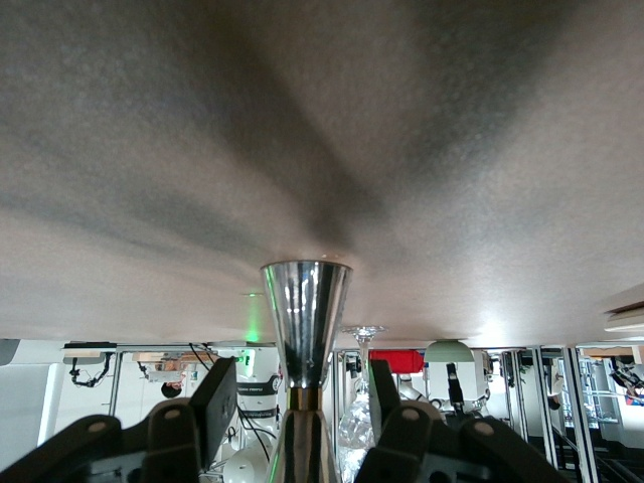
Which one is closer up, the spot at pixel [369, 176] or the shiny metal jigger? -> spot at pixel [369, 176]
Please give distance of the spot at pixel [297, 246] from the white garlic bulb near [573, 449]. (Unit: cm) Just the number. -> No white garlic bulb in view
